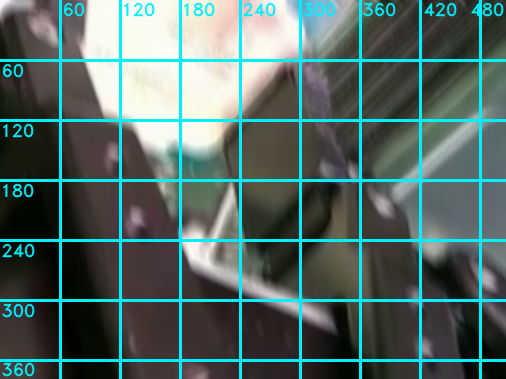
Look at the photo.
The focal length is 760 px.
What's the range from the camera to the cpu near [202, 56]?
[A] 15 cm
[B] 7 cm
A
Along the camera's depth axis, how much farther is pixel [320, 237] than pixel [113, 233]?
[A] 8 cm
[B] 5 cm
B
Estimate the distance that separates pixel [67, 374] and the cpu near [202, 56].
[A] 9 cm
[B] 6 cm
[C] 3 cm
A
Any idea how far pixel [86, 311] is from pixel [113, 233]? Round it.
1 cm
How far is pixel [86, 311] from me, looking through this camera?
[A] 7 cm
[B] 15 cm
A
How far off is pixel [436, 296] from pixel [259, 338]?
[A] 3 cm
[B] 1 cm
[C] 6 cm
A
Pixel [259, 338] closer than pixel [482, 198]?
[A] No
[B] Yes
B
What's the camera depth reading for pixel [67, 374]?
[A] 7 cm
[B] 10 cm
A
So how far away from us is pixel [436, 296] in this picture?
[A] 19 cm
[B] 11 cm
B
